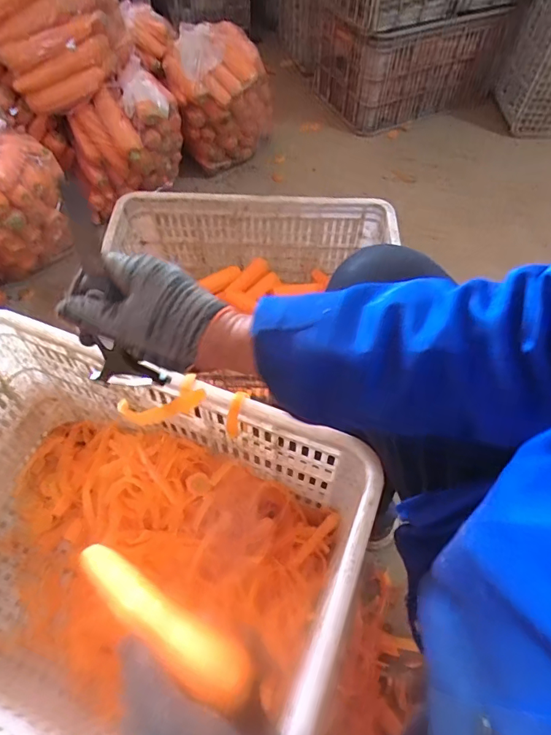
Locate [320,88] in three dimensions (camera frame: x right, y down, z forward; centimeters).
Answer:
(16.2, -100.2, 166.7)

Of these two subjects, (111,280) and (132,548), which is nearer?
(111,280)

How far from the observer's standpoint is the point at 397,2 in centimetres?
137.9

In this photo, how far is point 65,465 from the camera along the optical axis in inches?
33.23

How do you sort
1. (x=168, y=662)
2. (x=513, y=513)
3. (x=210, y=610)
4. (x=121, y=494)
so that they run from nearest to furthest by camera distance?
(x=513, y=513), (x=168, y=662), (x=210, y=610), (x=121, y=494)

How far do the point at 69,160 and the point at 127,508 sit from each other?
92.1cm

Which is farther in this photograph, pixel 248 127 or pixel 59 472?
pixel 248 127

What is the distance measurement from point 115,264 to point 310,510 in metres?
0.554

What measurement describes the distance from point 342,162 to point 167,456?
1106 millimetres

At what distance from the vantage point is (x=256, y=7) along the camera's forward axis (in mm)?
2171

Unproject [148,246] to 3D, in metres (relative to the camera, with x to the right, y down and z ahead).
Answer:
(-0.271, -0.257, 0.988)

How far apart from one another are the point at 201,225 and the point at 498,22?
54.92 inches

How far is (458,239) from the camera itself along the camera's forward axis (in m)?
1.359

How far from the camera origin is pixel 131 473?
28.33 inches

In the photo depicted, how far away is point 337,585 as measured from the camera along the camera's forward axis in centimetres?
47.8

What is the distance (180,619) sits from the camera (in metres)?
0.306

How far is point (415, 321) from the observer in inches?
12.85

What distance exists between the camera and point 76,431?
885mm

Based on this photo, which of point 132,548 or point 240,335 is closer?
point 240,335

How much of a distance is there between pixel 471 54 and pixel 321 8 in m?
0.563

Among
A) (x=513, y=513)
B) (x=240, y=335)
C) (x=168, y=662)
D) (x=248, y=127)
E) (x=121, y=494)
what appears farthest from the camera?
(x=248, y=127)

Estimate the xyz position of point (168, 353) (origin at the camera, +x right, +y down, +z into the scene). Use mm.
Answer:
(-83, -11, 358)

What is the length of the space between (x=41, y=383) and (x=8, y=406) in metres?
0.063
